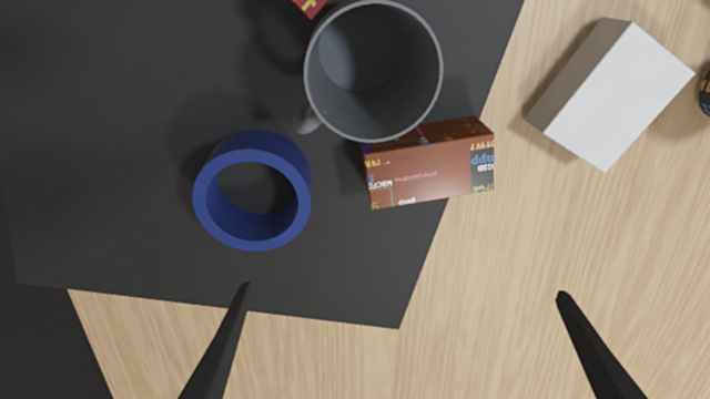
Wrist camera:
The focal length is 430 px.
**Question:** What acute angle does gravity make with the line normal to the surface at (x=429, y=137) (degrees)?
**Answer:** 89°.

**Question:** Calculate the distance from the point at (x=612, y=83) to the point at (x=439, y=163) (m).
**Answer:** 0.151 m.

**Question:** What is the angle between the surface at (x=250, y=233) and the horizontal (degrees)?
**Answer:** 90°.

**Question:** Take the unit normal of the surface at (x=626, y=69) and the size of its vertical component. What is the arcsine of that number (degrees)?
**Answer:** 90°.

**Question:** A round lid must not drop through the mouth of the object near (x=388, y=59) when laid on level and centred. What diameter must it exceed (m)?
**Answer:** 0.081 m.

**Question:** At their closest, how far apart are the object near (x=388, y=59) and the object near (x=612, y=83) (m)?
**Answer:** 0.124 m.

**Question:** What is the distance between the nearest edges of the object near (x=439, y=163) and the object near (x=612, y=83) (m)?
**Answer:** 0.045 m.

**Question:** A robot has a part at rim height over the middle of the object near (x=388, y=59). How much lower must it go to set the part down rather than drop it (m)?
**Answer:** 0.099 m.

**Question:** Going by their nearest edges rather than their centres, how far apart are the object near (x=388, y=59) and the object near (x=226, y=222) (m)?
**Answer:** 0.032 m.

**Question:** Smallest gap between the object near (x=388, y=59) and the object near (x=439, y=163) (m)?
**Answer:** 0.032 m.

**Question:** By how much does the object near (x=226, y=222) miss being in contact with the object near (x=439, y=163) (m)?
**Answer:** 0.049 m.

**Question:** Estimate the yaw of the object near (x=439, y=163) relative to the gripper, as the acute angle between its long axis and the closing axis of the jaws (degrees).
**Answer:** 9°.

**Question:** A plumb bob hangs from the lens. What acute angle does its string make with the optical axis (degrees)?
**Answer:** 28°.

